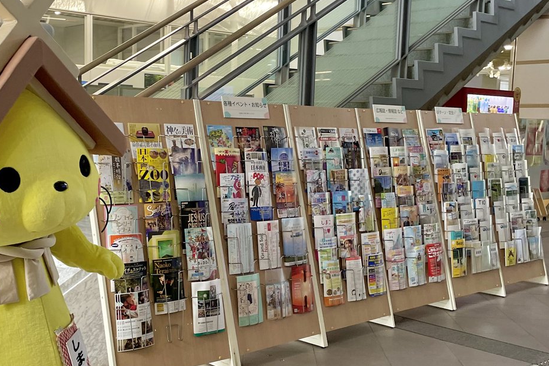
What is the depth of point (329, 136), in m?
4.066
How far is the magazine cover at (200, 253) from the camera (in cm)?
340.2
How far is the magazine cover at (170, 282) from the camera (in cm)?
329.3
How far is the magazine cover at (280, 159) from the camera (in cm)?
378.7
